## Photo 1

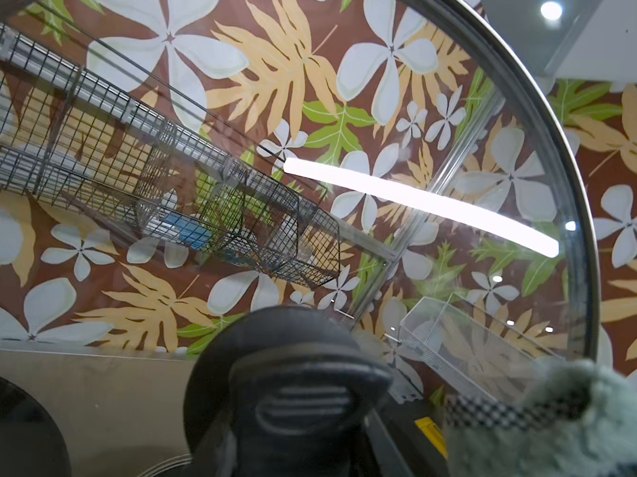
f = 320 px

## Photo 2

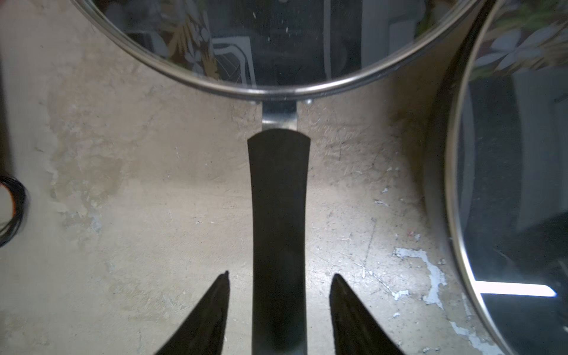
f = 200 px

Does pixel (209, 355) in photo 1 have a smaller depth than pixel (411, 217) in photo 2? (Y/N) Y
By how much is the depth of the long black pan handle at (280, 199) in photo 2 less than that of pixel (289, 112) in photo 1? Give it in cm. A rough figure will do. 47
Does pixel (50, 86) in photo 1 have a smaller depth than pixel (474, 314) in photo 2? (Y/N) N
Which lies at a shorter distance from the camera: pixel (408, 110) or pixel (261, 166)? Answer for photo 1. pixel (261, 166)
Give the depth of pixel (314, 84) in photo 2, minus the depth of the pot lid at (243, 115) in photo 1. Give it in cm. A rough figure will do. -42
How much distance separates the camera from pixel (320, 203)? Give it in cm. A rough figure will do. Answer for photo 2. 20
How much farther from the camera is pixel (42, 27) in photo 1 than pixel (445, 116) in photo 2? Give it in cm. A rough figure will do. 24
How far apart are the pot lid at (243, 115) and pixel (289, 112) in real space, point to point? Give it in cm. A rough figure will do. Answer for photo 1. 9
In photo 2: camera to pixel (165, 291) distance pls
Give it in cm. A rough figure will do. 21
